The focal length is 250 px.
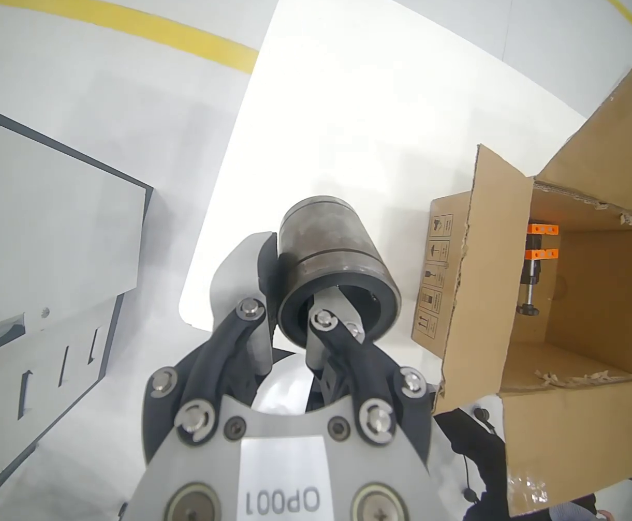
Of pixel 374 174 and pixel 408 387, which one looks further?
pixel 374 174

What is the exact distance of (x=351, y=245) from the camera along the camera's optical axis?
0.111 m

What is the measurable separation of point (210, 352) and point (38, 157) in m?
0.567

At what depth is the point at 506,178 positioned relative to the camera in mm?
228

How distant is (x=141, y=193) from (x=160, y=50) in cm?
54.7

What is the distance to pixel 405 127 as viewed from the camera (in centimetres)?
40.2

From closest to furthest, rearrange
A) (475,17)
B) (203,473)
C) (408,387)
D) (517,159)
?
(203,473), (408,387), (517,159), (475,17)

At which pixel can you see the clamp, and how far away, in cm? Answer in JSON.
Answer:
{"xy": [535, 256], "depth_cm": 41.6}

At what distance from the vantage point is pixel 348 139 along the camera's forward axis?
1.249 ft

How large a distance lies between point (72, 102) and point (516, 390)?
4.573 ft

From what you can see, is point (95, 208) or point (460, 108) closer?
point (460, 108)

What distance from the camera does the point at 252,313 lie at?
0.091 m

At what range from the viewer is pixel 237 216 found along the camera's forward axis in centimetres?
35.0

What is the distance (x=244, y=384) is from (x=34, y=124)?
1.293 metres

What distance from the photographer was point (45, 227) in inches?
15.64

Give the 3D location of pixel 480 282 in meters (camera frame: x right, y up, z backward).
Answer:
(0.141, -0.019, -0.221)

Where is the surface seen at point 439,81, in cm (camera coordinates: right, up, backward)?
(20.7, 29.9, -41.0)

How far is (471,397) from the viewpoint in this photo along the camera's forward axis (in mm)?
236

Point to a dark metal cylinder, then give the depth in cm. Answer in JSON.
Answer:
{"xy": [332, 246], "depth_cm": 11.0}
